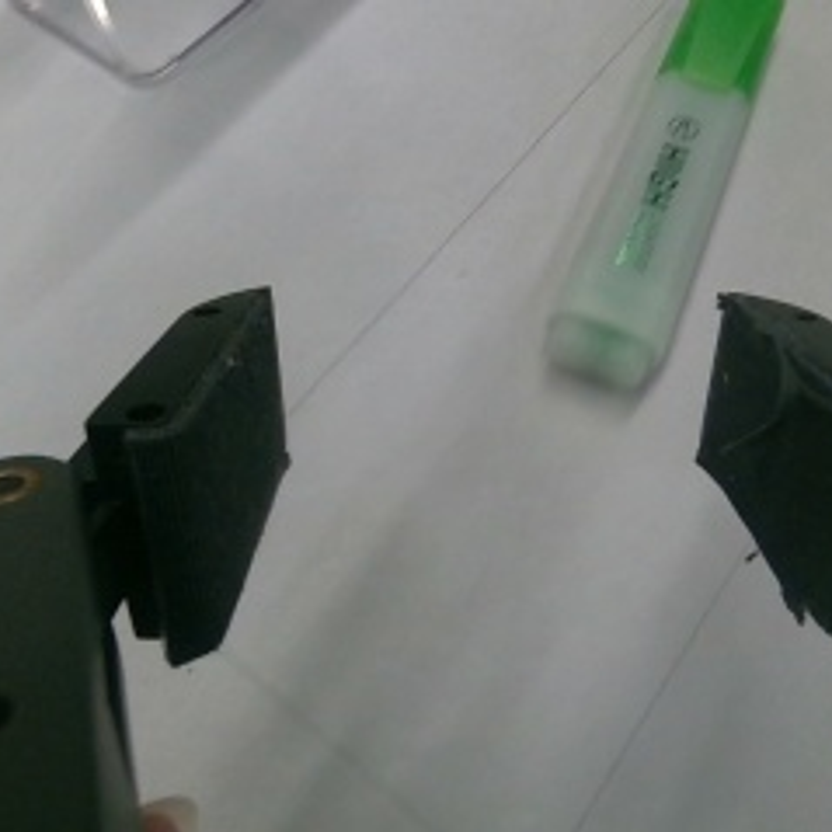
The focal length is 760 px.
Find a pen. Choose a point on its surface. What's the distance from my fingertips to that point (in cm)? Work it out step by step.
Where the fingertips would meet: at (479, 385), depth ≈ 10.8 cm
Pen: at (663, 193), depth ≈ 16.7 cm
Forward = object depth − fingertip depth = 16.7 − 10.8 = 5.9 cm
Right of the fingertips ≈ 4.3 cm
Down from the fingertips ≈ -4.5 cm
Total distance = √(forward² + right² + down²) = √(5.9² + 4.3² + (-4.5)²) = 8.6 cm
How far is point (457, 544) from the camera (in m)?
0.152
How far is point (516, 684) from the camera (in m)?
0.142
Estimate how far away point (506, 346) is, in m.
0.169
